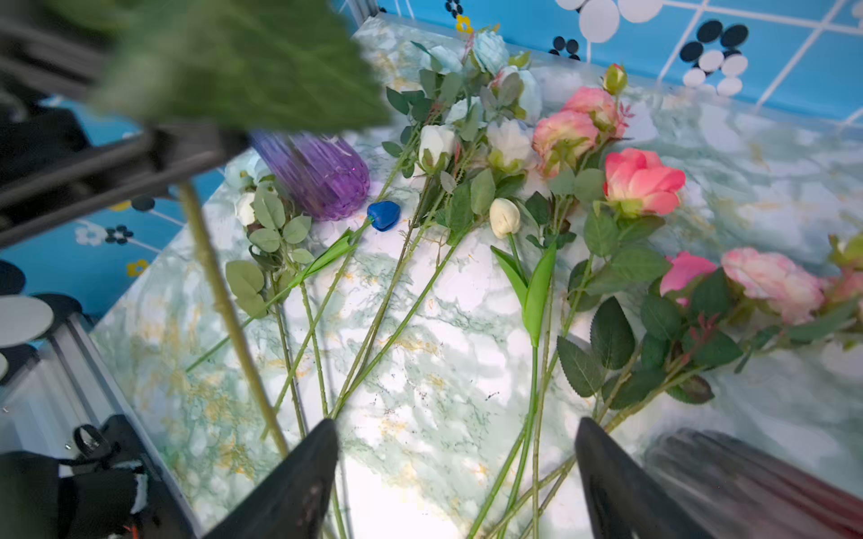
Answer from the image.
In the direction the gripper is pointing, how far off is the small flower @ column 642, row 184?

approx. 24.4cm

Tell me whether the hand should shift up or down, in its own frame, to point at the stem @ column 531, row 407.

down

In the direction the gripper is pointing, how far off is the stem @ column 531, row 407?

approx. 14.3cm

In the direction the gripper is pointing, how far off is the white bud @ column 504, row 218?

approx. 27.1cm

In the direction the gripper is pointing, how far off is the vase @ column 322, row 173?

approx. 31.5cm

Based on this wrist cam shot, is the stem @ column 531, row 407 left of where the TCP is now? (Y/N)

N

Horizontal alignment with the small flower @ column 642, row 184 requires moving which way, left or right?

right

